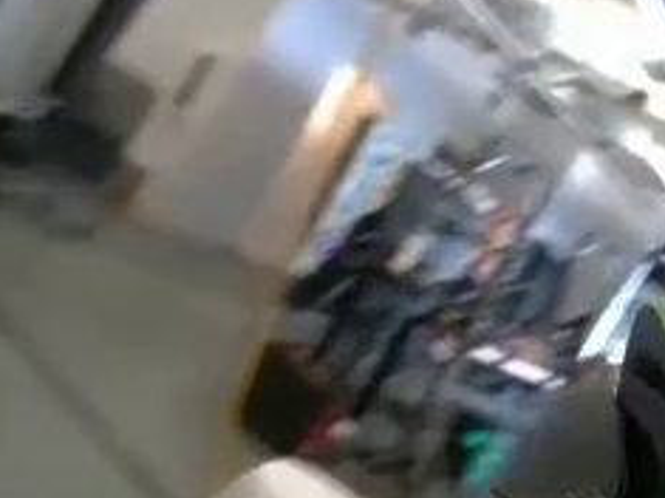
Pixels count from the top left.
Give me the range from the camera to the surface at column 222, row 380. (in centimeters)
469.1 centimeters.
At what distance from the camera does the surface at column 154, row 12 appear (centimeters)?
634.0 centimeters.
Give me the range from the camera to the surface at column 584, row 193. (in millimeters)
5322 millimeters.
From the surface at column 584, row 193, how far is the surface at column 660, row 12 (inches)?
58.4 inches.
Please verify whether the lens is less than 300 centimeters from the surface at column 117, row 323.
No.
